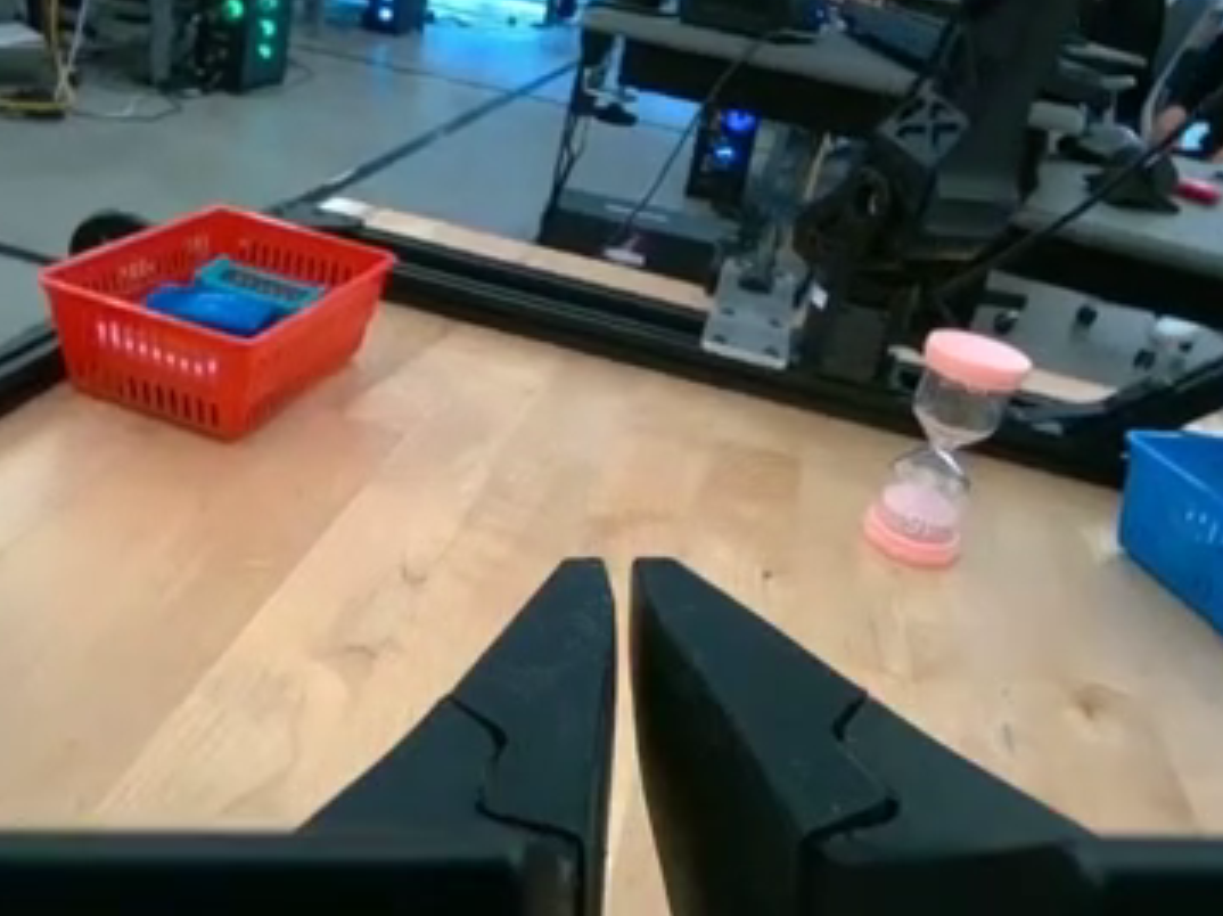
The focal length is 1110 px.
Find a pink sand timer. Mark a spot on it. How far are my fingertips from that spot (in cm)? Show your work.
Where the fingertips would meet: pixel (614, 595), depth ≈ 11.0 cm
Pink sand timer: pixel (975, 367), depth ≈ 46.4 cm
Ahead = object depth − fingertip depth = 46.4 − 11.0 = 35.4 cm
Right of the fingertips ≈ 18.5 cm
Down from the fingertips ≈ -3.4 cm
Straight-line distance = √(ahead² + right² + down²) = √(35.4² + 18.5² + (-3.4)²) = 40.1 cm
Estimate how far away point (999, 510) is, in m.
0.56
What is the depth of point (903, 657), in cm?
43.2
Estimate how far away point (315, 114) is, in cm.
441.7
